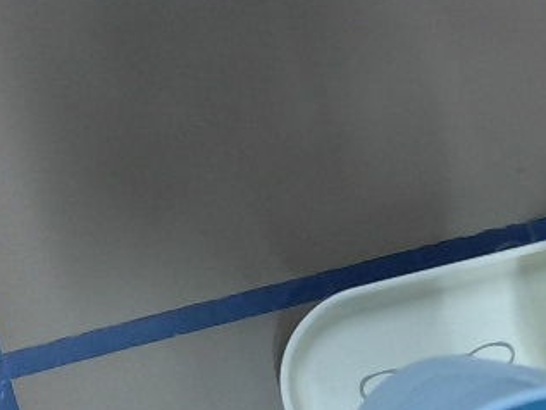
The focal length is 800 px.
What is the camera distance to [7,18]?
0.285 metres

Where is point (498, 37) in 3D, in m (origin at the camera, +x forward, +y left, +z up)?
(0.291, -0.081, 0.060)

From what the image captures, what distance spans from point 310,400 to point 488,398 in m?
0.153

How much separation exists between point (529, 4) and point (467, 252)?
9.1 centimetres

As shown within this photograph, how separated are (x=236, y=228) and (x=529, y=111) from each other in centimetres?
11.5

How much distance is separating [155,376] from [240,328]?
0.036m

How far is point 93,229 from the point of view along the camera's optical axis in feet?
0.954

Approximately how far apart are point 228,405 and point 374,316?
6.4cm

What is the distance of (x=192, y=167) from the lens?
0.290 meters

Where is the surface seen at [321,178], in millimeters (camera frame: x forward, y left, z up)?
(292, -18, 10)

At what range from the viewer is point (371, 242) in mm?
294

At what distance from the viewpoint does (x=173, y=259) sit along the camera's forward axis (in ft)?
0.958

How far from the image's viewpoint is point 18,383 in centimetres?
29.3

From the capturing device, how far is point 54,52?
0.940 feet

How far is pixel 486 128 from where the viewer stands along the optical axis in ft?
0.960

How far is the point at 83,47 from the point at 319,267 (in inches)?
4.51

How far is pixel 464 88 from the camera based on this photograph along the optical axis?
0.956 ft

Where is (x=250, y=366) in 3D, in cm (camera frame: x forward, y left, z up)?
(29.5, 0.8, -6.0)
